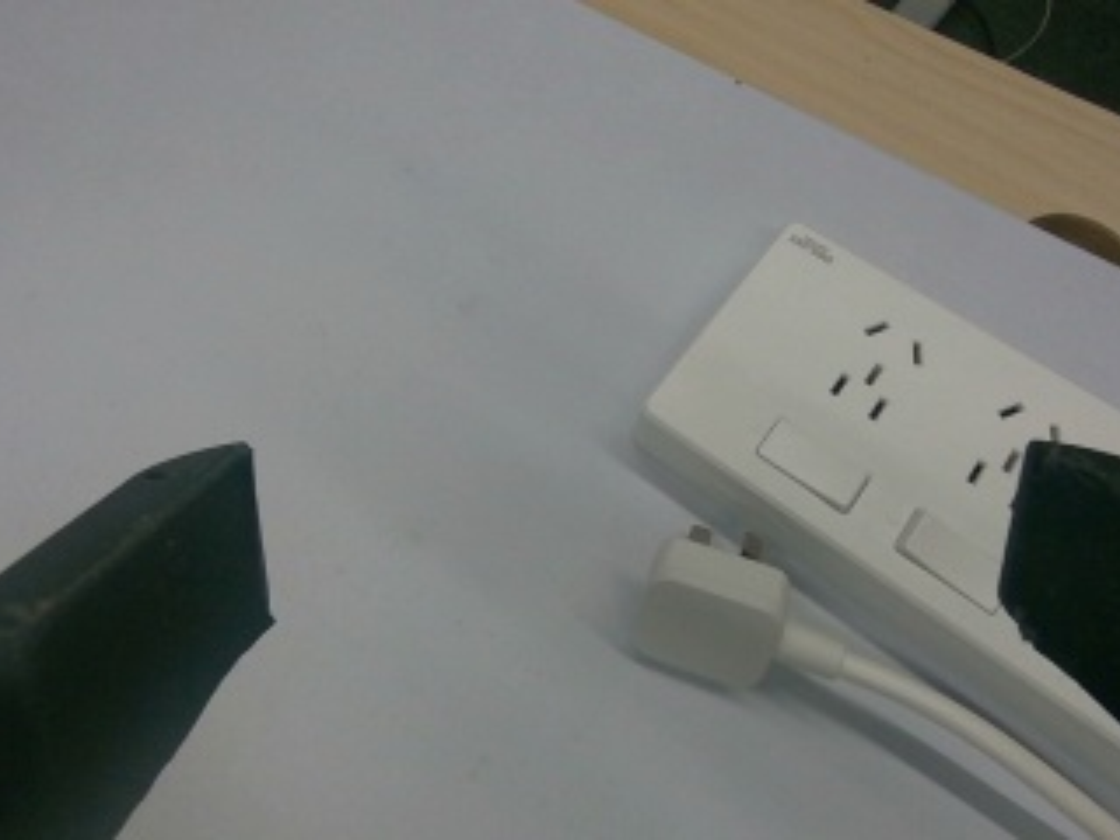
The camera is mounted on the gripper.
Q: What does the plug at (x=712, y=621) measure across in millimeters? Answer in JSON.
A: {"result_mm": 34}
